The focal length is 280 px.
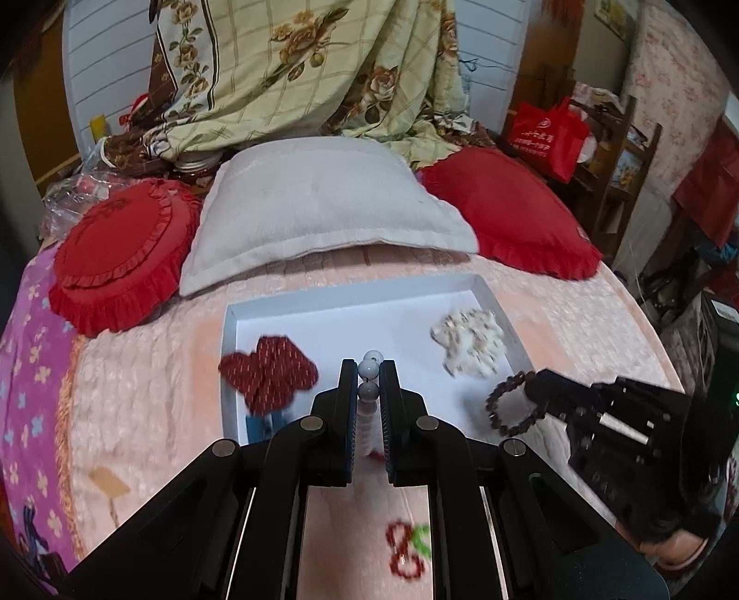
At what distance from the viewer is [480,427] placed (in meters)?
0.271

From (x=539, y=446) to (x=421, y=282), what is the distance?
0.257 meters

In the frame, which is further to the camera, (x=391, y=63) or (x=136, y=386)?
(x=391, y=63)

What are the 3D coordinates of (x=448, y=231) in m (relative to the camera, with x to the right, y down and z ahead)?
(0.115, -0.099, 0.377)

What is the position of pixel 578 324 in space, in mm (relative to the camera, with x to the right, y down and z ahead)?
(354, 37, 374)

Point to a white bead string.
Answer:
[371,369]

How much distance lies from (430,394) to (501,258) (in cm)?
27.8

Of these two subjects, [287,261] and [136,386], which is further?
[287,261]

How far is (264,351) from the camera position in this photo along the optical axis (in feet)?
0.900

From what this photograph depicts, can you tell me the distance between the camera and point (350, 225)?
1.143 ft

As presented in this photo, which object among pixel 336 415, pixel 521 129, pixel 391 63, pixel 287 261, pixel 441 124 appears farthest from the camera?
pixel 521 129

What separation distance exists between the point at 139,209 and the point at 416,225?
438 mm

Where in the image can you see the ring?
(507,406)

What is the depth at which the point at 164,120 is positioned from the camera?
0.537m

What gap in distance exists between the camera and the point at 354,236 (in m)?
0.347

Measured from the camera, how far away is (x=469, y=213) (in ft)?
1.535

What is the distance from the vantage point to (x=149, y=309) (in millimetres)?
299

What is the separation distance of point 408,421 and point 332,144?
0.459 meters

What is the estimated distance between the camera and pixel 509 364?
32.4 cm
